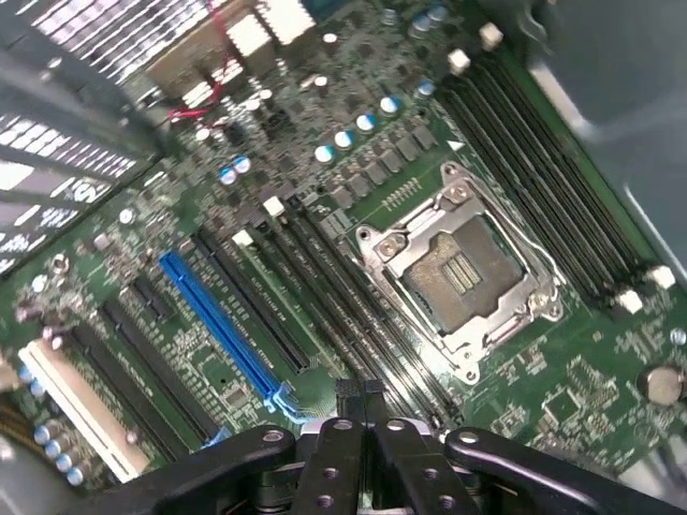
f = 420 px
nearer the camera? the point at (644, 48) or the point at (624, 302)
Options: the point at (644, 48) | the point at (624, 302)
the point at (644, 48)
